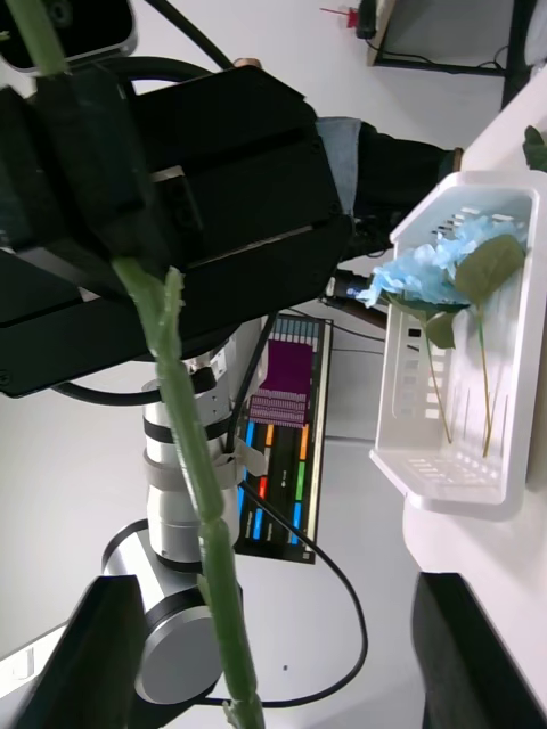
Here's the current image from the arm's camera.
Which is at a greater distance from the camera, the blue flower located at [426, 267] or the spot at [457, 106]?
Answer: The spot at [457, 106]
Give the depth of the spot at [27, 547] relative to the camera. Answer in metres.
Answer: 2.38 metres
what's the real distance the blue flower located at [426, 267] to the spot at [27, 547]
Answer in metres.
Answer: 2.60 metres
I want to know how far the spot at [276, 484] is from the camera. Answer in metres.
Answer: 1.87 metres
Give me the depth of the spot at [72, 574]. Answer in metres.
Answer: 2.39 metres
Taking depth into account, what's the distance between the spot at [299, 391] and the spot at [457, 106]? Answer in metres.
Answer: 1.61 metres
